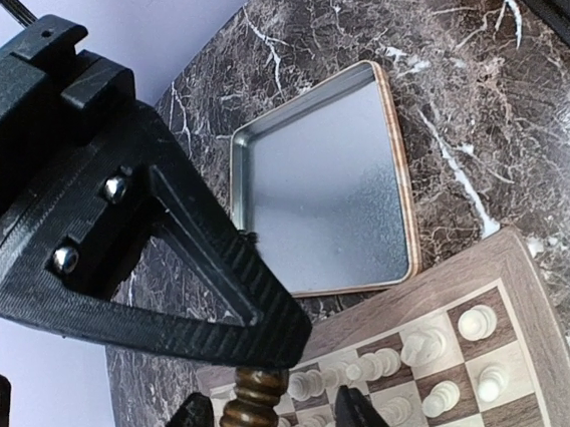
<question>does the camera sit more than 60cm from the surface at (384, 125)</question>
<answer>no</answer>
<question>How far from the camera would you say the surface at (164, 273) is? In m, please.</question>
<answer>About 0.411m from the camera.</answer>
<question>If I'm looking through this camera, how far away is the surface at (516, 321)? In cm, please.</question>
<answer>13.9cm, roughly.</answer>
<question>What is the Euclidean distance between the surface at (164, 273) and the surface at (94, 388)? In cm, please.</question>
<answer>30.7cm or so.</answer>
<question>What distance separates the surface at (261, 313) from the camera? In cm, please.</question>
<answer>The depth is 8.5cm.</answer>
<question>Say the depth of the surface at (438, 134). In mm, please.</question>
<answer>It's about 213mm away.</answer>
